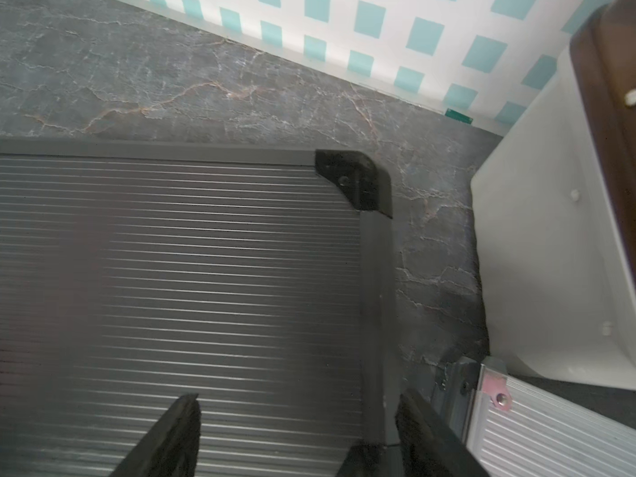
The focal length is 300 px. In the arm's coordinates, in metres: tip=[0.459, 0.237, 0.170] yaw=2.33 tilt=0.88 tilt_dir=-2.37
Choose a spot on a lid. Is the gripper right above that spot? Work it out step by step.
Lid: at (631, 96)
Where the gripper would land: (298, 409)
Offset right in the image ≈ 0.149 m
Offset up in the image ≈ 0.121 m
Image right, in the arm's axes = (cos(yaw), sin(yaw)) = (cos(2.33), sin(2.33)) = (-0.688, 0.725)
Image up, in the arm's axes = (-sin(yaw), cos(yaw)) = (-0.725, -0.688)
Move = offset right × image right + offset up × image up = 0.149 × (-0.688, 0.725) + 0.121 × (-0.725, -0.688) = (-0.190, 0.025) m
Target = tip + move = (0.459, 0.237) + (-0.190, 0.025) = (0.269, 0.262) m
Length of the move = √((-0.190)² + 0.025²) = 0.192 m
Lined up (within 0.02 m)? 0.192 ≥ 0.02, so no
